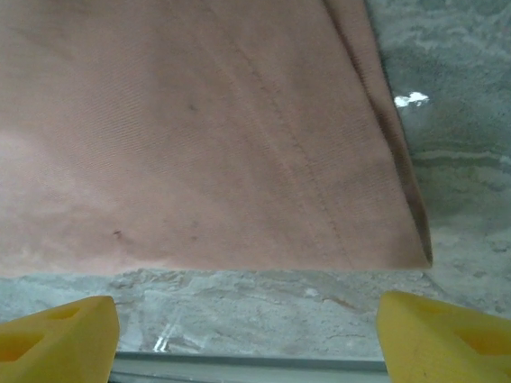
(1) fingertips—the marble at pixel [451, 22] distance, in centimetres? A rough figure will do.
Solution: approx 8 centimetres
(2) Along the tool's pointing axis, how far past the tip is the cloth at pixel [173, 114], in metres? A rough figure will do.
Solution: Still 0.03 metres.
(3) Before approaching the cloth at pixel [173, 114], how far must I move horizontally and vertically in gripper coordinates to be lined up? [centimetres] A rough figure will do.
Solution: Go 2 centimetres left and 4 centimetres up.
